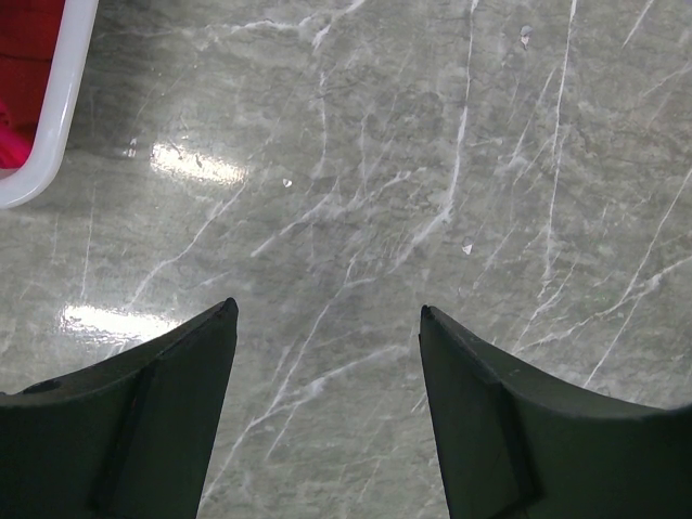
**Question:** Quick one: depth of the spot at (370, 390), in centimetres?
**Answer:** 39.4cm.

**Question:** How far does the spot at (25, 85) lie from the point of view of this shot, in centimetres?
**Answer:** 21.6cm.

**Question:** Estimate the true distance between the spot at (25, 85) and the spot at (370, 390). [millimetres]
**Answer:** 334mm.

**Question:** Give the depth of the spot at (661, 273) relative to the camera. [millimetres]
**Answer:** 460mm.

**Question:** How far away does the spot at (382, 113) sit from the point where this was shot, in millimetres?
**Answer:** 360mm.

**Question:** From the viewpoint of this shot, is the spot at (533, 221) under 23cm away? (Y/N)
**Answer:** N.

